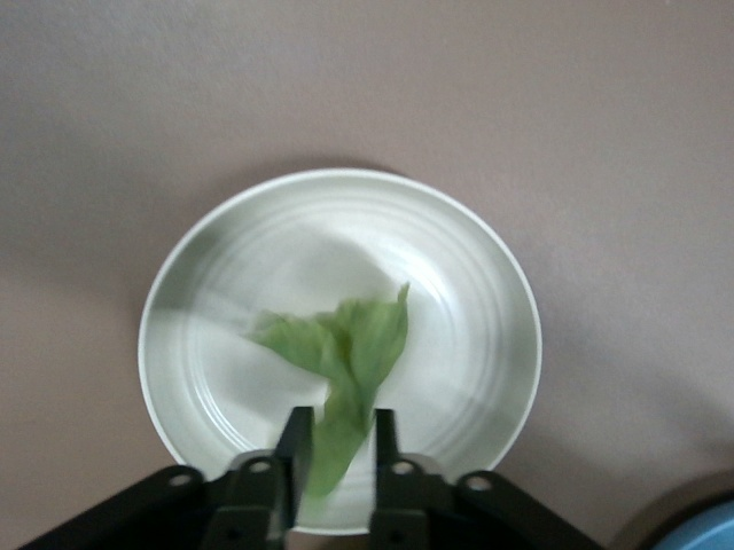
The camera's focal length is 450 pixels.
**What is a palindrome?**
A palindrome is a word or phrase that reads the same forwards and backwards.

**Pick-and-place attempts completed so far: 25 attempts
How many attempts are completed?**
So far, 25 attempts have been completed.

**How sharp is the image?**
Soft and somewhat blurry

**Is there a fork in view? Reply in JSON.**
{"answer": "no"}

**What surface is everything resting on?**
A plain greyish-brown surface

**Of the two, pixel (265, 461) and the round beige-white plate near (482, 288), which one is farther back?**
the round beige-white plate near (482, 288)

